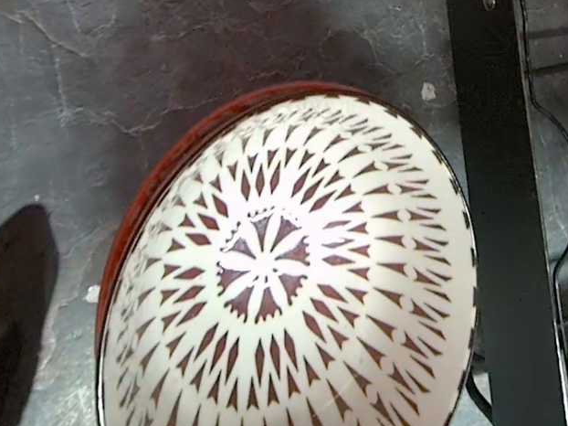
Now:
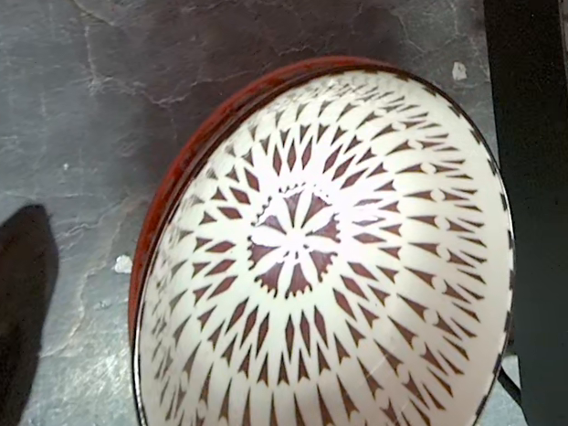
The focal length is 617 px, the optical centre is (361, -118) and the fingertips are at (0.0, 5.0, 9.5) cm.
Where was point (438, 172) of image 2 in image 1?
[404, 192]
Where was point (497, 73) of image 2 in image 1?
[462, 93]
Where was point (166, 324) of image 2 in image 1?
[133, 351]
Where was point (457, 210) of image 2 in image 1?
[423, 230]
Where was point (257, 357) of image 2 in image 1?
[226, 383]
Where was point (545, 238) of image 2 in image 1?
[511, 254]
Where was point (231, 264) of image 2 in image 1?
[200, 290]
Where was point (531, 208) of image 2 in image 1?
[495, 225]
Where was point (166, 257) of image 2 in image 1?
[132, 285]
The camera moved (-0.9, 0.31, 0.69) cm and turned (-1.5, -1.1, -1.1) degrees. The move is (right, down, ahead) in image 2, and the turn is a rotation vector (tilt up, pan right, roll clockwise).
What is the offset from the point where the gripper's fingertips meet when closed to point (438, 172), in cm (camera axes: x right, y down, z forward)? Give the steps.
Match in image 1: (404, 192)
Lens distortion: small
With the camera's turn undone = (404, 192) rotated by (1.5, 1.1, 1.1) degrees = (410, 173)
Shift in x = 410 - 438 = -28 px
Pixels from centre = 410 - 361 = 49 px
Depth = (focal length * move right - pixels from centre * move ahead) / shift = (617 * (-0.9) - 49 * 0.69) / (-28) = (-555.3 - 33.81) / (-28) = -589.11 / (-28) = 21.0 cm
Right of the camera ~ 2.6 cm
Down from the camera ~ 9.2 cm
From the fingertips = (right, down, depth) - fingertips = (2.6, 9.2, 21.0) - (0.0, 5.0, 9.5) = (2.6, 4.2, 11.5) cm
If I closed now, would that point be between the fingertips? no
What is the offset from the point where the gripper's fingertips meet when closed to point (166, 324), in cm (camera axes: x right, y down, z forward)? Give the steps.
Match in image 1: (133, 351)
Lens distortion: small
With the camera's turn undone = (133, 351) rotated by (1.5, 1.1, 1.1) degrees = (142, 319)
Shift in x = 142 - 166 = -24 px
Pixels from centre = 142 - 361 = -219 px
Depth = (focal length * move right - pixels from centre * move ahead) / shift = (617 * (-0.9) - (-219) * 0.69) / (-24) = (-555.3 - (-151.11)) / (-24) = -404.19 / (-24) = 16.8 cm
Right of the camera ~ -5.3 cm
Down from the camera ~ 11.3 cm
From the fingertips = (right, down, depth) - fingertips = (-5.3, 11.3, 16.8) - (0.0, 5.0, 9.5) = (-5.3, 6.3, 7.3) cm
If I closed now, would that point be between the fingertips? no
